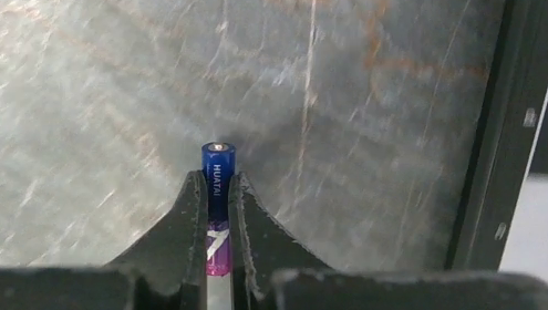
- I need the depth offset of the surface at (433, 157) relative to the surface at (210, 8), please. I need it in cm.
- 2.2 centimeters.
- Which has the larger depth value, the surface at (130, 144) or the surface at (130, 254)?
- The surface at (130, 144), I'd say.
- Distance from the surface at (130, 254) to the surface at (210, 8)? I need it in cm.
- My estimate is 8.6 centimeters.
